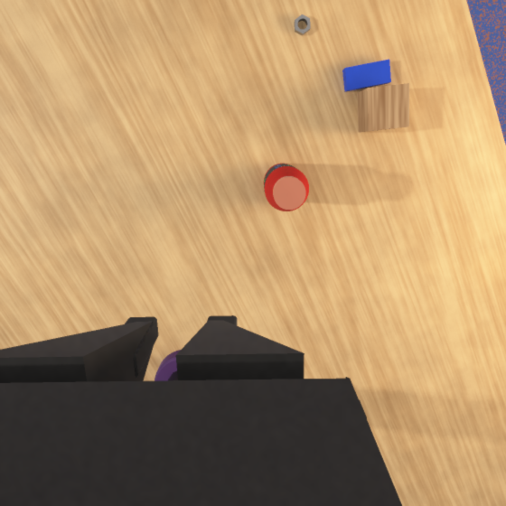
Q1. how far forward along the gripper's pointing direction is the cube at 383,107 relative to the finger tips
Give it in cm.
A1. 30.5 cm

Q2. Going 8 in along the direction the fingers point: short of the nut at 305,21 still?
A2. Yes

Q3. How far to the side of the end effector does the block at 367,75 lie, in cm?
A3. Right: 14.4 cm

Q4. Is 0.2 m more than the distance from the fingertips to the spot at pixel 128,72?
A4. No

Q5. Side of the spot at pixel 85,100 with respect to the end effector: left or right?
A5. Left

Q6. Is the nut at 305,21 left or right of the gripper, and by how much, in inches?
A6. Right: 3.0 in

